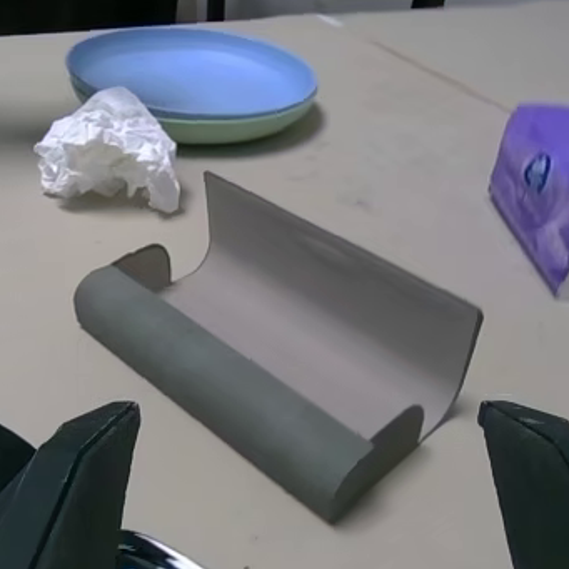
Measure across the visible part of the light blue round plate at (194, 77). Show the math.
True span ≈ 18.8 cm
Edges: (70, 51), (311, 103)
Span in the image = √((311 - 70)² + (103 - 51)²) = 247 px
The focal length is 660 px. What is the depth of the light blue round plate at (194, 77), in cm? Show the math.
Distance from the camera = focal length · true span / span in the image = 660 · 18.8 / 247 = 50.2 cm
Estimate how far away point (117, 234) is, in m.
0.37
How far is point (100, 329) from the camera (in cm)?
28.5
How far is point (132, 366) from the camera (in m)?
0.28
